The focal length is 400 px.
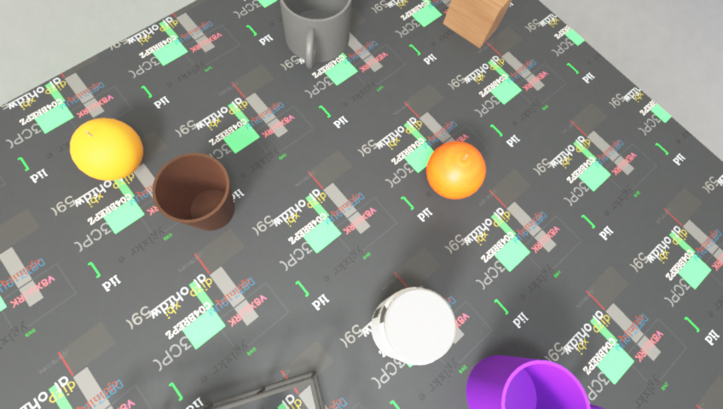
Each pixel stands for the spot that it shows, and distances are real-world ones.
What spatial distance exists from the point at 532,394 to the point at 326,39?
493 mm

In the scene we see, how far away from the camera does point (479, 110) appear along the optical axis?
1.833ft

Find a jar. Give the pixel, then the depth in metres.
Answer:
(413, 325), 0.358 metres

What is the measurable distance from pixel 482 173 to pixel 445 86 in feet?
0.539

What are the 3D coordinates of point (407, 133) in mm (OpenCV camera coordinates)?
(63, -96, 539)

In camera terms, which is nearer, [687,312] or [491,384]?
[491,384]

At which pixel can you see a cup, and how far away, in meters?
[194, 192], 0.479 meters

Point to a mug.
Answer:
[321, 31]

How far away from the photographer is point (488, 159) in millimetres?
536

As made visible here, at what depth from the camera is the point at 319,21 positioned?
19.35 inches

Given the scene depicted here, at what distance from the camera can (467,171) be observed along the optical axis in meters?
0.458

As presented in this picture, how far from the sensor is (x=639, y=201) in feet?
1.748

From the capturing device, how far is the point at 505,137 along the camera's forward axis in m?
0.548

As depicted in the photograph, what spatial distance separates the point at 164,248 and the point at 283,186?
6.11 inches

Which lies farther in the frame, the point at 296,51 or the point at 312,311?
the point at 296,51

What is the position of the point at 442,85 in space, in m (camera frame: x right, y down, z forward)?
(0.115, -0.168, 0.567)

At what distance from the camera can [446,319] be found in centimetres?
36.2

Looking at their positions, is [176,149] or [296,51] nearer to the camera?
[176,149]

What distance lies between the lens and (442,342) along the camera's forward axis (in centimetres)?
35.5

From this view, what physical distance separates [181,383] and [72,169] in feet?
0.958
